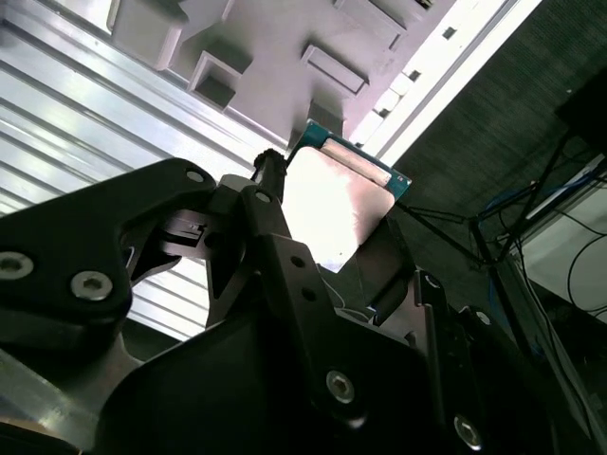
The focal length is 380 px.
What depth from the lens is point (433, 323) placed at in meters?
0.095

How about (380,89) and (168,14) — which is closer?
(168,14)

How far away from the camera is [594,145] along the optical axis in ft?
3.771

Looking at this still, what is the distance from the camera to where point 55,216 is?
0.073 metres

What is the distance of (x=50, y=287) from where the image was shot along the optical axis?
6.1 cm

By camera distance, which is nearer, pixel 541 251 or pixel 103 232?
pixel 103 232

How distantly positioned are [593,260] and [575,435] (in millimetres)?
1520

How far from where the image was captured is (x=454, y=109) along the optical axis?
114.7 cm

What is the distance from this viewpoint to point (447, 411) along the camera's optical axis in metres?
0.071

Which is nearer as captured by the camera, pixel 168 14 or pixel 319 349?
pixel 319 349

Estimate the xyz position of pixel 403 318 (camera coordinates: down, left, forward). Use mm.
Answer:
(28, -30, 110)

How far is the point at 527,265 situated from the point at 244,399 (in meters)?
1.507

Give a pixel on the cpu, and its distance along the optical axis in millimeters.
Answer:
[337, 203], 147 millimeters

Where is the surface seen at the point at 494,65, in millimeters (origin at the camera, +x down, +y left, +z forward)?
(-453, -549, 1061)

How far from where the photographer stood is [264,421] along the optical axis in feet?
0.203

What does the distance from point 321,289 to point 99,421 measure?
0.155 feet

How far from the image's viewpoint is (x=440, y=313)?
100 mm

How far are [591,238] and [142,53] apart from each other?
4.829 feet

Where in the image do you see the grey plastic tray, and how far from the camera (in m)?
[276,66], 0.316 m
